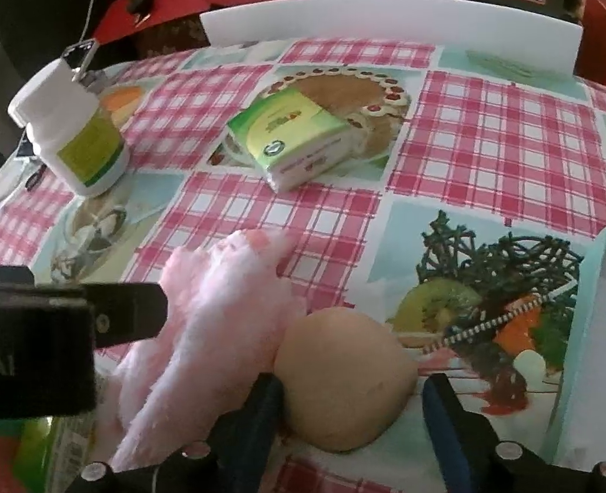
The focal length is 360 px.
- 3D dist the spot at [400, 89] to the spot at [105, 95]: 0.330 m
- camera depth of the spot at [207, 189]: 0.205 m
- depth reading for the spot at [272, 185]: 0.176 m
